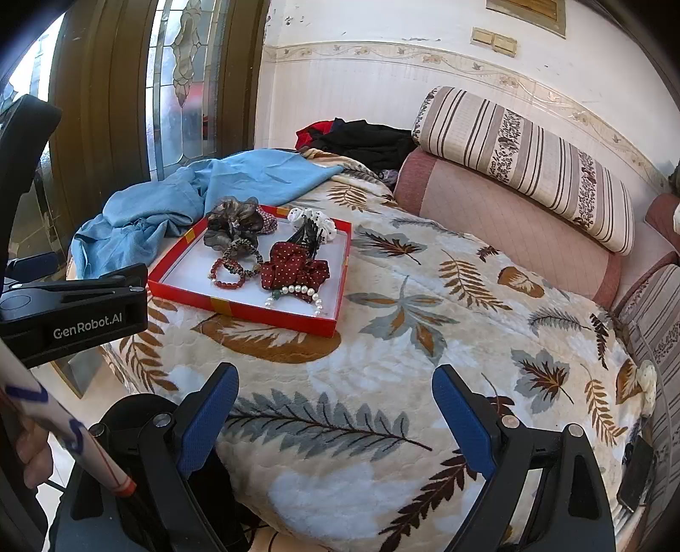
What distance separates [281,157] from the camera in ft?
2.478

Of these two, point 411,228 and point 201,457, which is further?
point 411,228

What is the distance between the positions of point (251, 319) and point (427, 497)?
0.274m

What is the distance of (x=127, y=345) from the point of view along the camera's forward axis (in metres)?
0.259

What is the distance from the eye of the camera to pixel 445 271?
0.471 meters

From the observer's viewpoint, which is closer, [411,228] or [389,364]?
[389,364]

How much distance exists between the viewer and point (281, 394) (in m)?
0.243

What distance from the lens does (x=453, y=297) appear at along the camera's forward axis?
415 millimetres

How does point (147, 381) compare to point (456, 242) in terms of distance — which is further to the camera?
point (456, 242)

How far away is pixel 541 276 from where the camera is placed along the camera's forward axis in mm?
571

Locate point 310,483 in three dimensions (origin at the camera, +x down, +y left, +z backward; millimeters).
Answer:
(166, 22, -184)

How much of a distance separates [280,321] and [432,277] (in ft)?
0.937

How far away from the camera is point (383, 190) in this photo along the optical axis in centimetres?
73.1

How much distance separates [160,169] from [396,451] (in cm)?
121.5

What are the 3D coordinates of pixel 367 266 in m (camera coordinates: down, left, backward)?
(-0.047, -0.054, -0.440)

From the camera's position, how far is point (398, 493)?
18.2 cm

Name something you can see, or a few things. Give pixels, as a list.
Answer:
- sleeve [51,419]

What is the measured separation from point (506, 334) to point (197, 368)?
0.449 m
